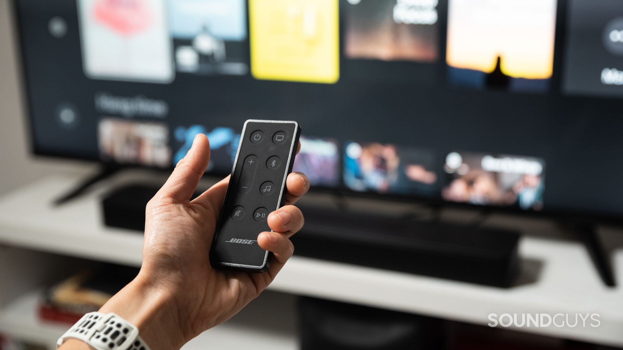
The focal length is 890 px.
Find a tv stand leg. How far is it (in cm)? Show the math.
Pixel: (88, 183)
Edges: (54, 205), (118, 165)
Size in the image = sqrt((118 - 54)**2 + (205 - 165)**2) = 75 px
Physical size ~ 14.4 cm
Depth = focal length * physical size / size in the image = 890 * 14.4 / 75 = 170.9 cm
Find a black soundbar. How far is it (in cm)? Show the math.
Pixel: (410, 246)
Edges: (295, 235), (517, 261)
Size in the image = sqrt((517 - 295)**2 + (261 - 235)**2) = 224 px
Physical size ~ 34.6 cm
Depth = focal length * physical size / size in the image = 890 * 34.6 / 224 = 137.5 cm
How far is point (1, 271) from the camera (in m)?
1.64
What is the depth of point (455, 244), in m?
1.34
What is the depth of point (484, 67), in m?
1.36
